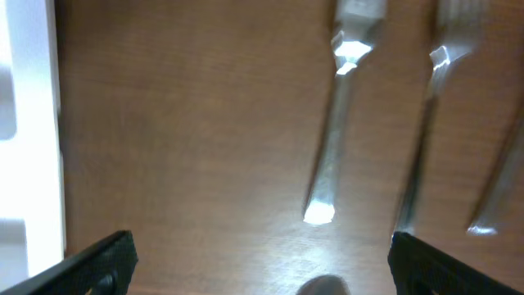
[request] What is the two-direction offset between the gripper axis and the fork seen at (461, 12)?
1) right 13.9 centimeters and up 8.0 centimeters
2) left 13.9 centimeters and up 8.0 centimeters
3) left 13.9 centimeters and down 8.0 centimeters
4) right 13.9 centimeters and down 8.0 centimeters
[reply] 1)
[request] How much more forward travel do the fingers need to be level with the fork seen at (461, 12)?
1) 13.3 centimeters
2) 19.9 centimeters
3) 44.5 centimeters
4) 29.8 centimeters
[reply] 1)
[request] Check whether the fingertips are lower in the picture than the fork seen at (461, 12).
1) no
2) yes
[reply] 2)
